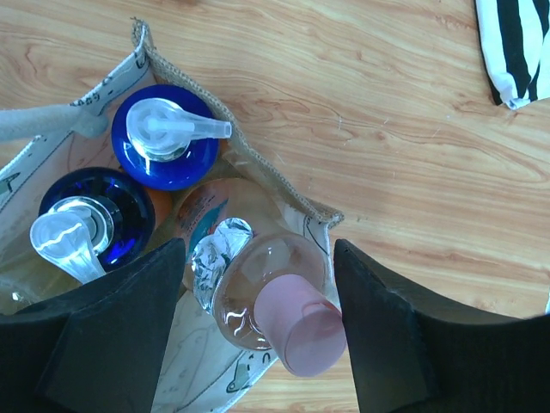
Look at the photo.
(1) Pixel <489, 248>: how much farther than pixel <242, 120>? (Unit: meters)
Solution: 0.067
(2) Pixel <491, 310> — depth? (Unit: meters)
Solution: 0.390
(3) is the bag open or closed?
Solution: open
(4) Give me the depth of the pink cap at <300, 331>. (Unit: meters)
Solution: 0.117
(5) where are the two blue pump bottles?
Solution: they're next to each other inside the bag.
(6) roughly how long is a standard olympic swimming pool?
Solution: an olympic pool is 50 metres long.
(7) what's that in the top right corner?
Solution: it looks like a piece of black and white striped fabric.
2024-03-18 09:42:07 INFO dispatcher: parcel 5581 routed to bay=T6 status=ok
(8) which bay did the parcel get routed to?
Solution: bay T6
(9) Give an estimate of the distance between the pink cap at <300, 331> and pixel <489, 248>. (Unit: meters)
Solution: 0.359
